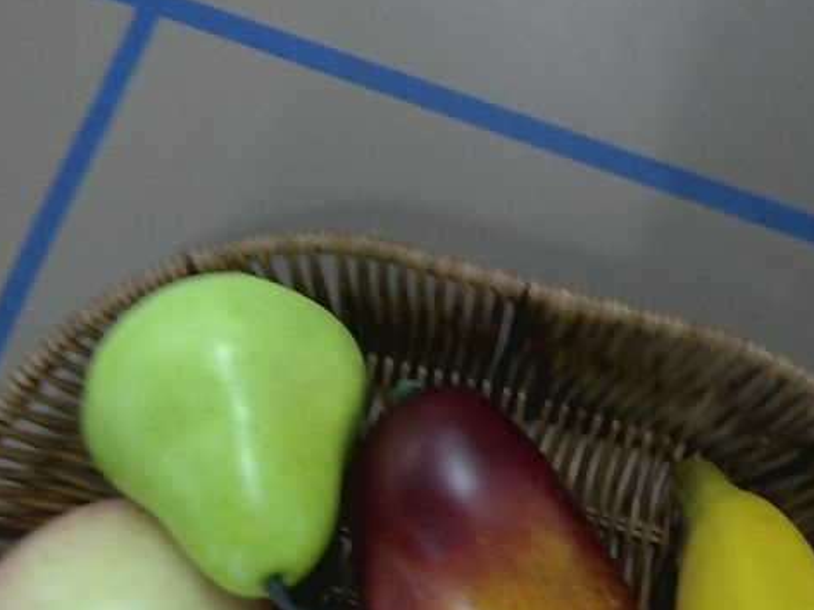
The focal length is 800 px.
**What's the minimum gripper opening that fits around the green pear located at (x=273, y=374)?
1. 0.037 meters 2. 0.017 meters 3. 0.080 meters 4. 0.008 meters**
3.

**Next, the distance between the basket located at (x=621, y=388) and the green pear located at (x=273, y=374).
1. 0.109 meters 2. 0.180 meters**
1.

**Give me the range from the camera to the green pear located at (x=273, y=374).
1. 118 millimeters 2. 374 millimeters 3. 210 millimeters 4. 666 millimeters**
3.

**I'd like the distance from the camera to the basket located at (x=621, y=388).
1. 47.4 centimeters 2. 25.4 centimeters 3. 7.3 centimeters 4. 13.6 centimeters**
2.

